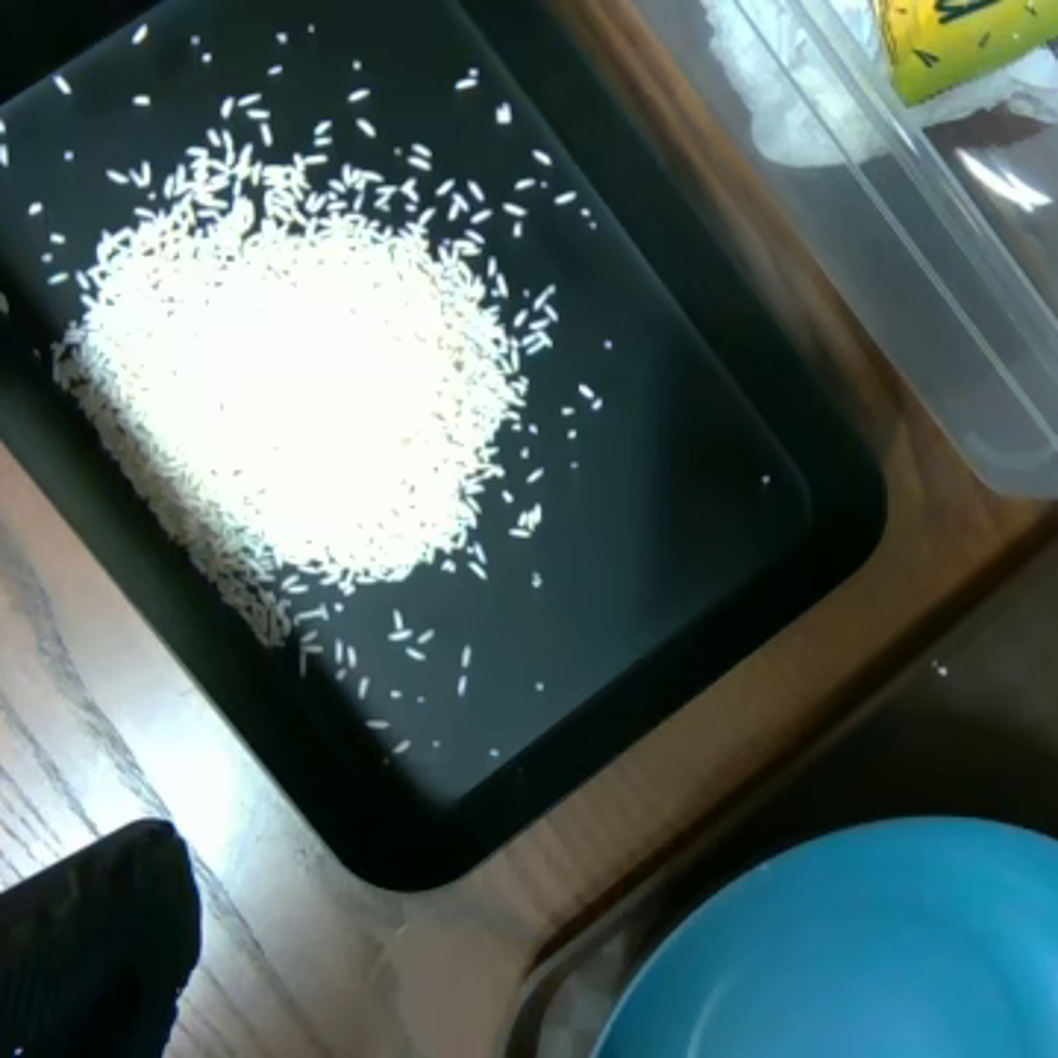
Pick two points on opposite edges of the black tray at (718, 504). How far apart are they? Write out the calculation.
Physical size ≈ 20.4 cm
Opposite edges: (71, 522), (606, 94)
Size in pixels = √((606 − 71)² + (522 − 94)²) = 685 px
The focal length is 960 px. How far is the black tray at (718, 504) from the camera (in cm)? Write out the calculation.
Depth = focal length × physical size ÷ size in pixels = 960 × 20.4 ÷ 685 = 28.6 cm
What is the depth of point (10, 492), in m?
0.280
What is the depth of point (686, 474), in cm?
30.7
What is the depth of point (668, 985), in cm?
29.0
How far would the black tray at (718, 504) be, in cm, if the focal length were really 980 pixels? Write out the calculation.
Depth = focal length × physical size ÷ size in pixels = 980 × 20.4 ÷ 685 = 29.2 cm
